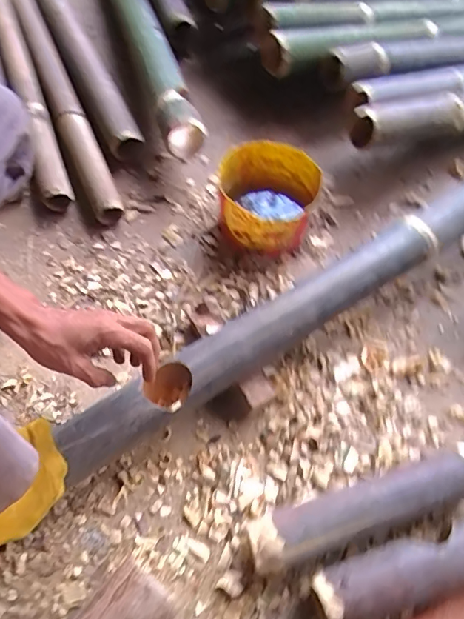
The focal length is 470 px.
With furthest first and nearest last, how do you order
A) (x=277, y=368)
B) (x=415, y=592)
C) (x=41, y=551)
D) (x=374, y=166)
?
(x=374, y=166)
(x=277, y=368)
(x=41, y=551)
(x=415, y=592)

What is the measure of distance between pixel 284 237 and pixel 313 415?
0.833 feet

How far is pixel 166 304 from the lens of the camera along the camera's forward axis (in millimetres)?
669

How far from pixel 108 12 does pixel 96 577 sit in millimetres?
1082

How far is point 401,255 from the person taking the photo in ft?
1.967

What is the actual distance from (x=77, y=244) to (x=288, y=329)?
0.368m

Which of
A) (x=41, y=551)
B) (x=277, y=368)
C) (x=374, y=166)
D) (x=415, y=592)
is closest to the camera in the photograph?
(x=415, y=592)

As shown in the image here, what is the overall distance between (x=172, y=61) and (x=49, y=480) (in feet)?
2.338

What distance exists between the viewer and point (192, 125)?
0.746 meters

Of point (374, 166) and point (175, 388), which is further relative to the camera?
point (374, 166)

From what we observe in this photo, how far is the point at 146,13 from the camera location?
912 millimetres

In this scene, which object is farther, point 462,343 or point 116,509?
point 462,343

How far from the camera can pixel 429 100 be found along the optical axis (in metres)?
0.734

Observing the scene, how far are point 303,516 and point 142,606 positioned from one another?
0.587 ft

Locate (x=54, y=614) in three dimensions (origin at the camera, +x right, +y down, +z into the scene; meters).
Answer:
(-0.183, 0.315, 0.476)

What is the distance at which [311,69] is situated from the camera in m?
0.858

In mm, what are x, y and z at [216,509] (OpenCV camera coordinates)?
(-18, 230, 530)

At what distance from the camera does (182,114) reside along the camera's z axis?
2.419ft

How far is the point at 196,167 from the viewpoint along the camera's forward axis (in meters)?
0.823

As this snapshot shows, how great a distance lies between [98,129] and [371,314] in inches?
21.48

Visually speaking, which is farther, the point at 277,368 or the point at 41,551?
the point at 277,368

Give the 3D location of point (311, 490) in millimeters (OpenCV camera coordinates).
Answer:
(95, 215, 545)

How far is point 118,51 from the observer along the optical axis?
980 millimetres
